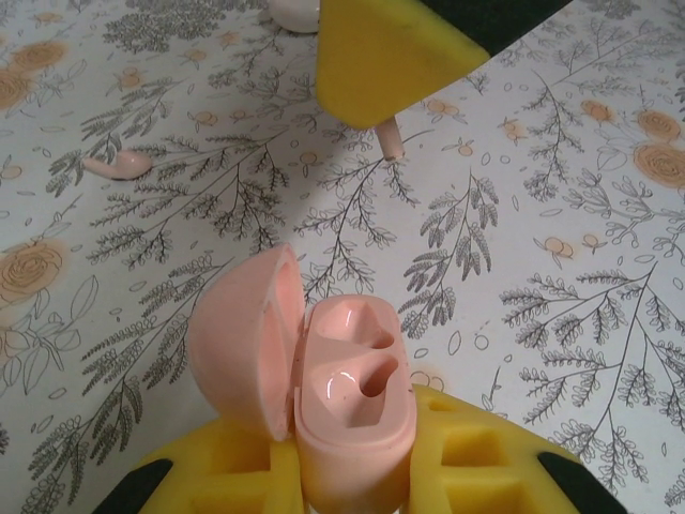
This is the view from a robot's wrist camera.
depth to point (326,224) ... 20 centimetres.
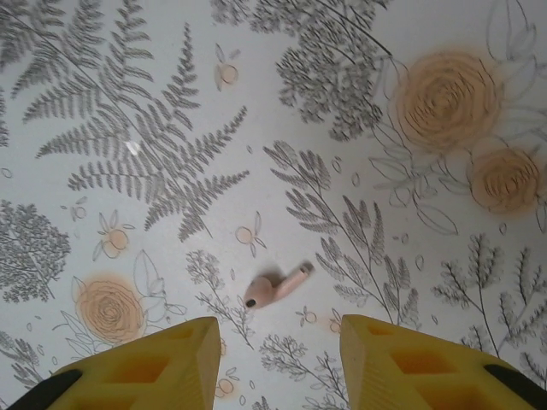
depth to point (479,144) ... 14 centimetres.
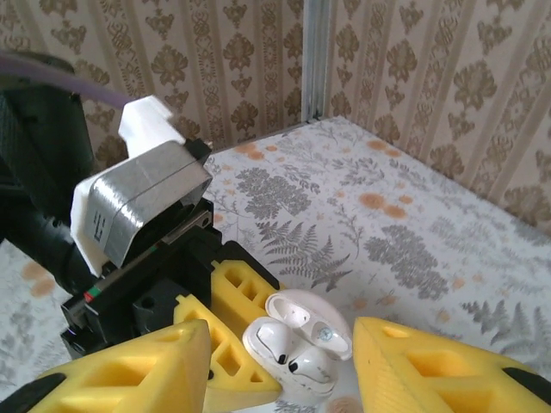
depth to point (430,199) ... 55 centimetres.
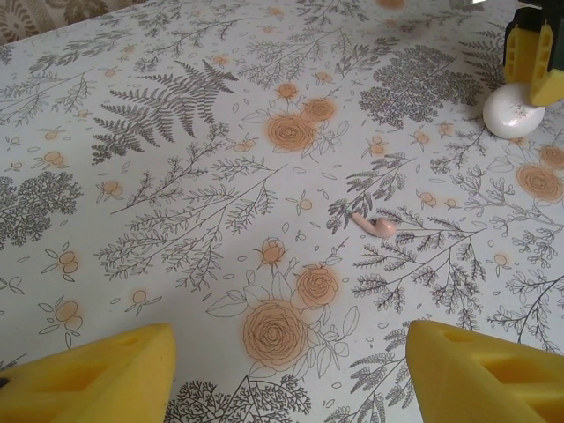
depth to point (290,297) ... 22 centimetres.
